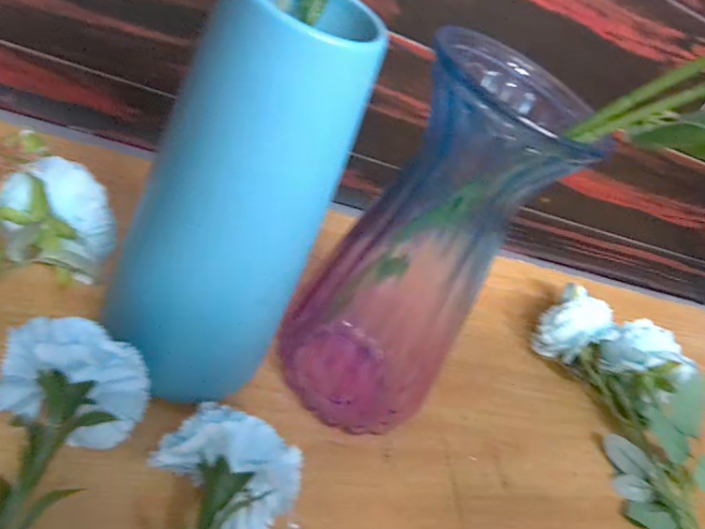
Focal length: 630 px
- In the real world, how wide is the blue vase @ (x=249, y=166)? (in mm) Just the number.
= 82
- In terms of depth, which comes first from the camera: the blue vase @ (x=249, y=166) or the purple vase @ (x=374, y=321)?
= blue vase
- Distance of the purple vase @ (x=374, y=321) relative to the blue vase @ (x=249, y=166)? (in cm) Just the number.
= 12.2
